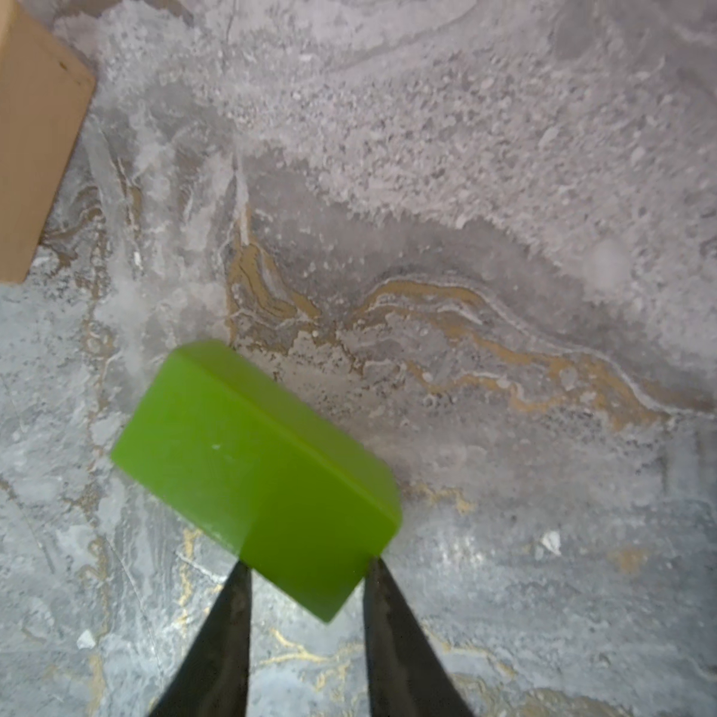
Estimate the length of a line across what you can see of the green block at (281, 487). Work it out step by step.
Physical span ≈ 5.9 cm
Edge pixels: (148, 389), (373, 556)
Span in the image = √((373 - 148)² + (556 - 389)²) = 280 px
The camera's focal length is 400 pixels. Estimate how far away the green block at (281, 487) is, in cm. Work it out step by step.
Distance from the camera = focal length · physical span / span in the image = 400 · 5.9 / 280 = 8.4 cm
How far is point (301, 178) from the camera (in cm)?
10.9
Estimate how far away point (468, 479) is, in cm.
11.3
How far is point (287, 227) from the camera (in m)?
0.111
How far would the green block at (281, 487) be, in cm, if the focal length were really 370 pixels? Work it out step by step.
Distance from the camera = focal length · physical span / span in the image = 370 · 5.9 / 280 = 7.8 cm
